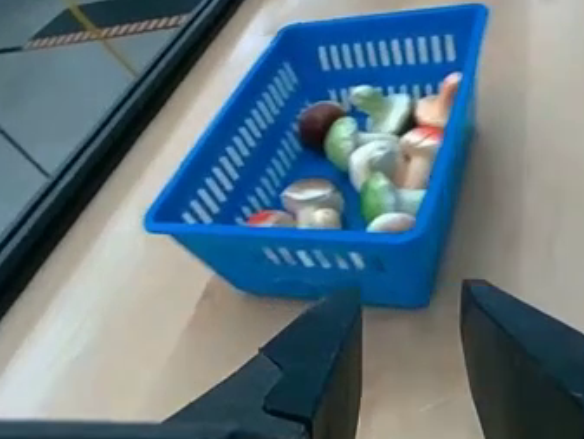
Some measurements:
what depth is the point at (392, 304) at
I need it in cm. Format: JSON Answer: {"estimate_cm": 21.9}
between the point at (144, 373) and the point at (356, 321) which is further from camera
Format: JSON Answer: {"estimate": "point at (144, 373)"}
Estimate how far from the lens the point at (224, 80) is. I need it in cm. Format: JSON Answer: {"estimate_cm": 41.7}
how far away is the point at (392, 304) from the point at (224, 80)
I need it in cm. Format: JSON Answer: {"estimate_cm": 25.5}
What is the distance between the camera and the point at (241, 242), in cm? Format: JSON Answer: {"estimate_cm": 20.5}
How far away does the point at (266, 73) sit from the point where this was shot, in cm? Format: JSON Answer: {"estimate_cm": 28.9}
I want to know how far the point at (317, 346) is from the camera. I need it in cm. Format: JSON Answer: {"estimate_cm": 7.6}
